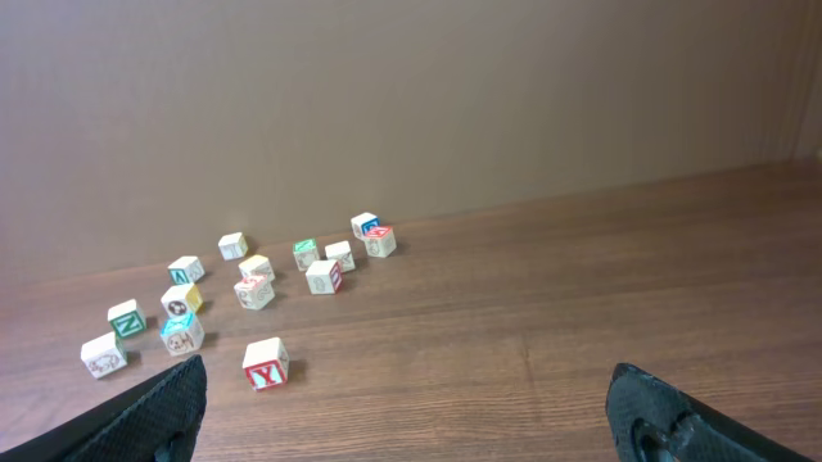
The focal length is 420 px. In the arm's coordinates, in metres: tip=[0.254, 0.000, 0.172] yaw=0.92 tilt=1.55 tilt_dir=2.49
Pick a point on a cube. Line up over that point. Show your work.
Cube: pixel (266, 361)
Spot straight below the gripper: below the picture
Error right in the picture ≈ -0.154 m
Error up in the picture ≈ 0.206 m
Picture right, in the arm's axes = (cos(yaw), sin(yaw)) = (cos(0.92), sin(0.92)) = (0.606, 0.796)
Picture up, in the arm's axes = (-sin(yaw), cos(yaw)) = (-0.796, 0.606)
Move = error right × picture right + error up × picture up = -0.154 × (0.606, 0.796) + 0.206 × (-0.796, 0.606) = (-0.257, 0.002) m
Goal = tip + move = (0.254, 0.000) + (-0.257, 0.002) = (-0.003, 0.002) m
Length of the move = √((-0.257)² + 0.002²) = 0.257 m
Lined up before the move (within 0.02 m)? 0.257 ≥ 0.02, so no
